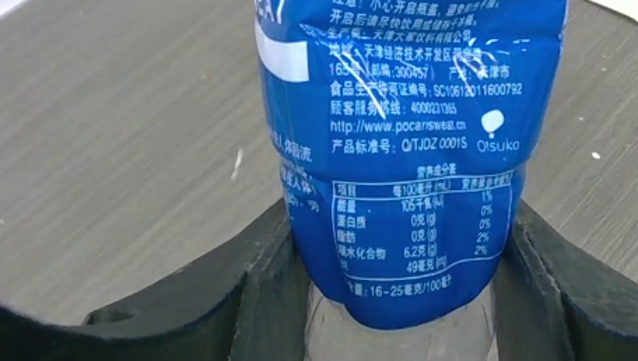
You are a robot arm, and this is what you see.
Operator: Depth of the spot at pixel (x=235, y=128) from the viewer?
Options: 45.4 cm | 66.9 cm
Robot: 45.4 cm
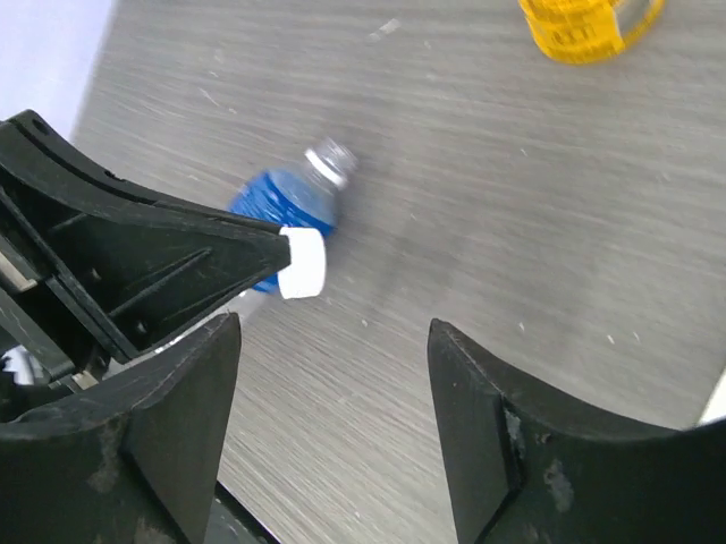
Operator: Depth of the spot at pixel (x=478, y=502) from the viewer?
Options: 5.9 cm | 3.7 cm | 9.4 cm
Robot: 9.4 cm
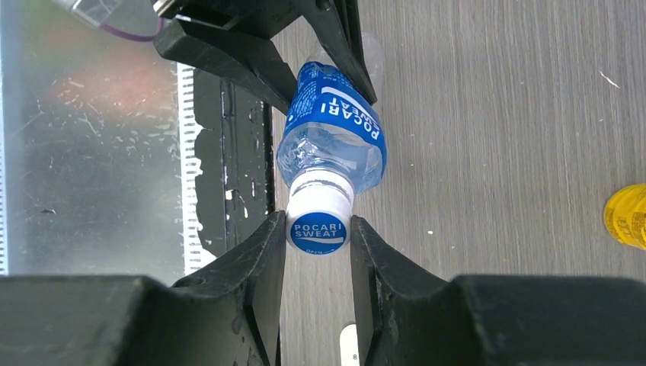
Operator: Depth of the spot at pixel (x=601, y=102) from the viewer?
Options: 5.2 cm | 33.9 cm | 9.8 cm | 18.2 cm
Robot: 33.9 cm
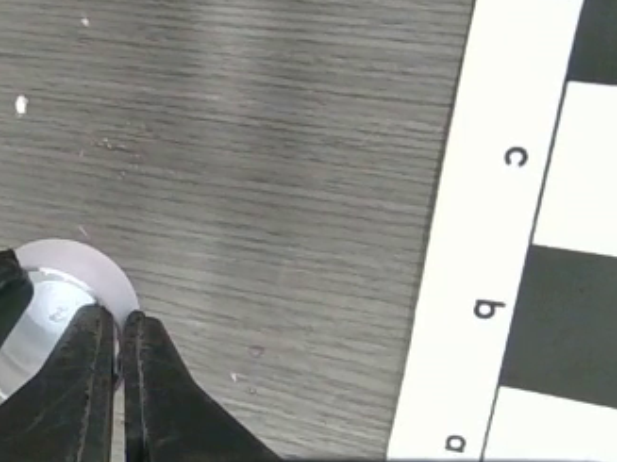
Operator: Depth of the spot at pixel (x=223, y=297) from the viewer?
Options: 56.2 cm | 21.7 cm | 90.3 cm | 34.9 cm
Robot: 21.7 cm
